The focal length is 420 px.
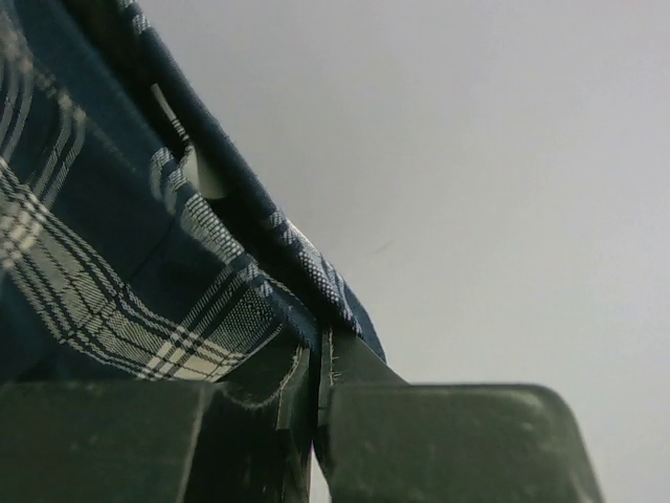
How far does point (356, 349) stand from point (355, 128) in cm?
25.9

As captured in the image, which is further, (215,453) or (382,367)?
(382,367)

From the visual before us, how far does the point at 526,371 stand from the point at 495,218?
0.428 ft

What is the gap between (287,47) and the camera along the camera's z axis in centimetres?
31.4

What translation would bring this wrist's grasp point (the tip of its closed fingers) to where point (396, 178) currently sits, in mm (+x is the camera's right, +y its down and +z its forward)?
(52, -80, 181)

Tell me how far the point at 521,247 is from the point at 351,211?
0.141m

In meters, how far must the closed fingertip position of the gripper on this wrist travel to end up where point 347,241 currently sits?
0.204

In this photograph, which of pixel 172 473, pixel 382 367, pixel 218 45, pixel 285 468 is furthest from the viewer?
pixel 218 45

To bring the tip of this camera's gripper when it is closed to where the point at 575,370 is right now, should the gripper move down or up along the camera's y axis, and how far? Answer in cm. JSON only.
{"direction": "down", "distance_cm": 7.6}

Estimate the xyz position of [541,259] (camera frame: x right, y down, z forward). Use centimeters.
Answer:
(16.4, 0.4, 33.1)

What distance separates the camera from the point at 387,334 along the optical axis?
1.199 feet

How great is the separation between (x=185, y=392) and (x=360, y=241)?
316 millimetres

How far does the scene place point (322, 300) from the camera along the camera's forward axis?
0.378 ft

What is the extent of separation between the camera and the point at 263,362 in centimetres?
8.9

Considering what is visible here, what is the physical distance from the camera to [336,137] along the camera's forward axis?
0.328 meters

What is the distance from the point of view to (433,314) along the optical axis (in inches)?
13.73

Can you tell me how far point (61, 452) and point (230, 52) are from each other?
34.7 cm

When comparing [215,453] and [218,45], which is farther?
[218,45]

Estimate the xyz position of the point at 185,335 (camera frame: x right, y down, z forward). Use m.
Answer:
(-0.056, 0.030, 0.153)

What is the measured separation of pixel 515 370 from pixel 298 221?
8.72 inches

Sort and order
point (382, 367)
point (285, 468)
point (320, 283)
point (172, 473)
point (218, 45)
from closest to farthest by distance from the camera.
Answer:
point (172, 473)
point (285, 468)
point (382, 367)
point (320, 283)
point (218, 45)

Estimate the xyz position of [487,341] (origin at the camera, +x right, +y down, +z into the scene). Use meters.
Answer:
(0.125, 0.072, 0.344)

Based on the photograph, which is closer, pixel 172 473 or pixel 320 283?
pixel 172 473

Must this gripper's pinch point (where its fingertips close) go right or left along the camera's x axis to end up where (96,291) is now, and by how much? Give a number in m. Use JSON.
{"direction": "left", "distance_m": 0.089}

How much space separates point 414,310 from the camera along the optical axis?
1.155ft

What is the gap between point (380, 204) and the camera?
1.102 feet

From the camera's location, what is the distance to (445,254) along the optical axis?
33.6 centimetres
